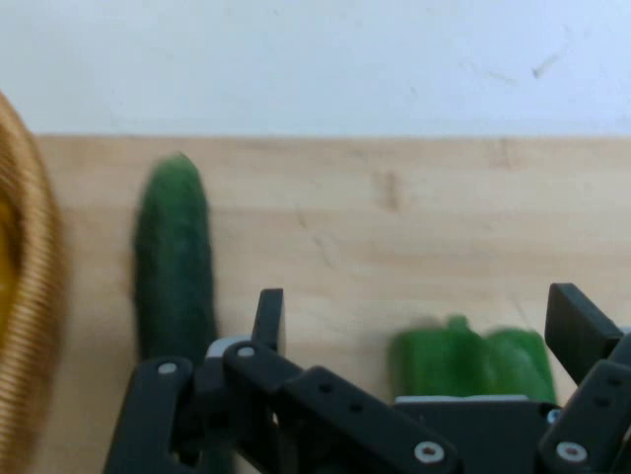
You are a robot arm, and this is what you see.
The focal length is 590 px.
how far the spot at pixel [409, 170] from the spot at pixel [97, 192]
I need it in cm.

roughly 17.9 cm

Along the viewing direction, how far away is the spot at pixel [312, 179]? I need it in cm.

roughly 34.4 cm

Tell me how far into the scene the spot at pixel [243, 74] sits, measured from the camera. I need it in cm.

roughly 37.1 cm

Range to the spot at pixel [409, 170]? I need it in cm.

roughly 34.5 cm

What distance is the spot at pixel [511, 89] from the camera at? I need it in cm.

roughly 36.8 cm

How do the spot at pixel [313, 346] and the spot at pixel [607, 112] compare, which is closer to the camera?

the spot at pixel [313, 346]

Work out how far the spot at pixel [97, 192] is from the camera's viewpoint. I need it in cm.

roughly 34.1 cm

